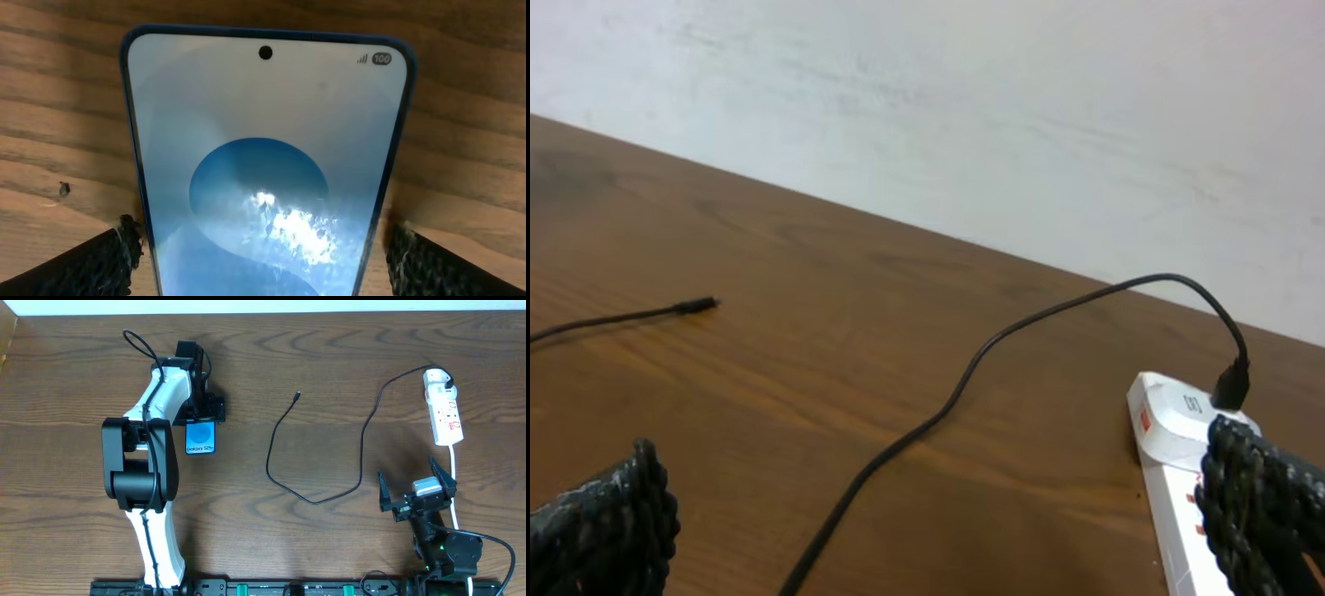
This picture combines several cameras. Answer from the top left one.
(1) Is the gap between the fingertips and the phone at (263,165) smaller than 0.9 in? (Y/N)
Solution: N
